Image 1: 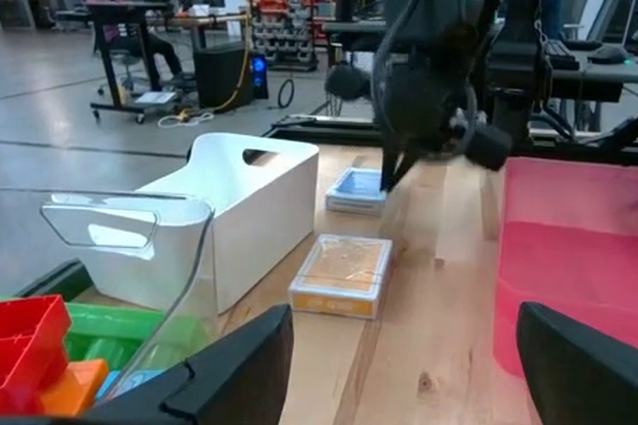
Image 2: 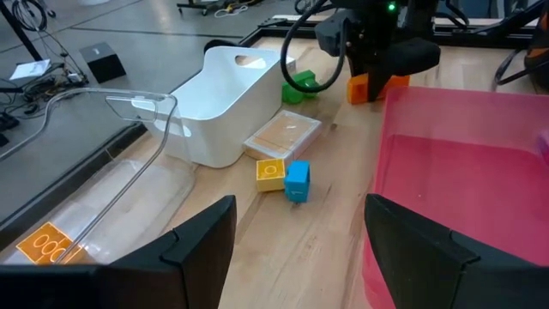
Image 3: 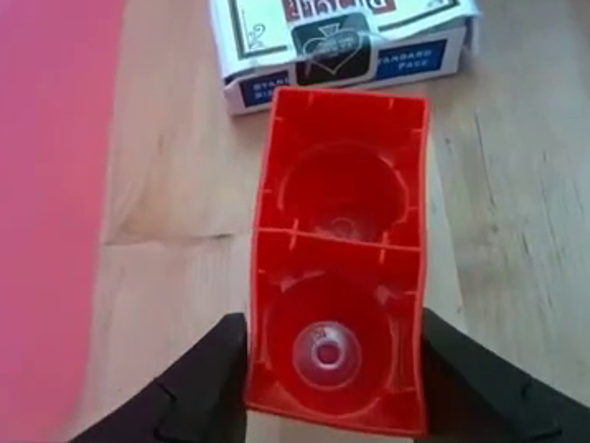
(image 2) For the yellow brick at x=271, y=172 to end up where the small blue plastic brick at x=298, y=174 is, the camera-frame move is 0.028 m right, 0.001 m down and 0.024 m back.
